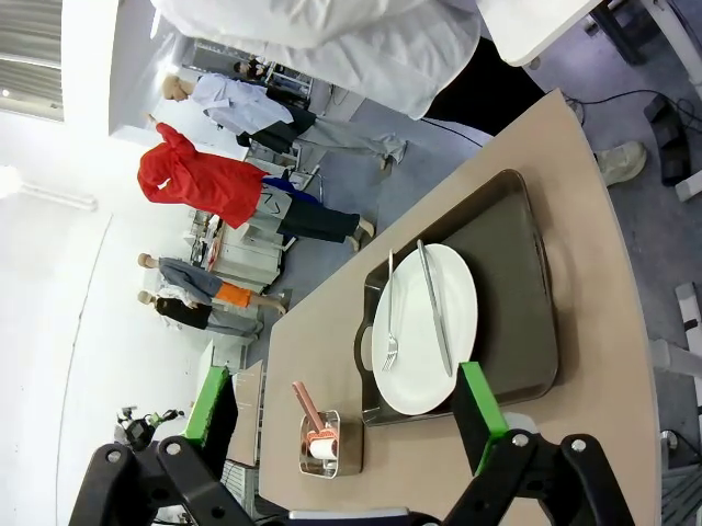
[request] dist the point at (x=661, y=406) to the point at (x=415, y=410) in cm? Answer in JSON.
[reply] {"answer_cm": 84.3}
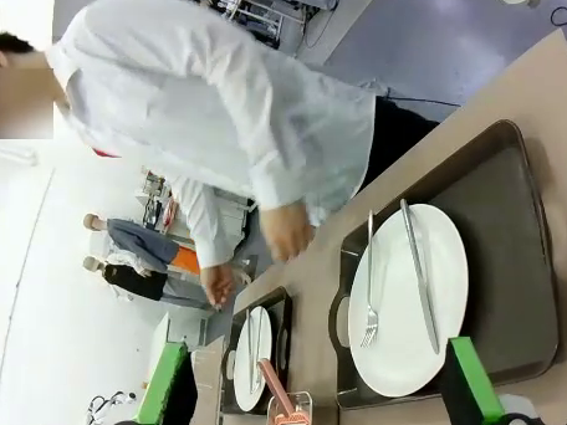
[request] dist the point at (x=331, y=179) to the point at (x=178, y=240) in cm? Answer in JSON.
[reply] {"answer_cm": 441.3}
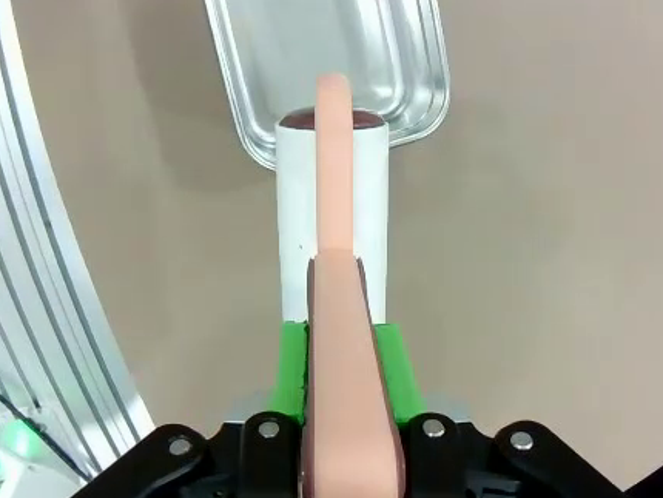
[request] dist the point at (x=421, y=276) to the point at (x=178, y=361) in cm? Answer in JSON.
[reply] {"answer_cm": 18.8}
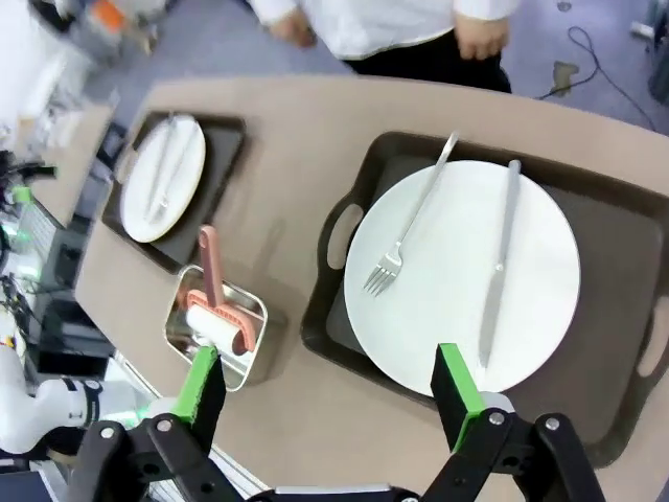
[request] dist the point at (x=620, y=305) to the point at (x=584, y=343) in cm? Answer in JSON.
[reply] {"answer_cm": 5.5}
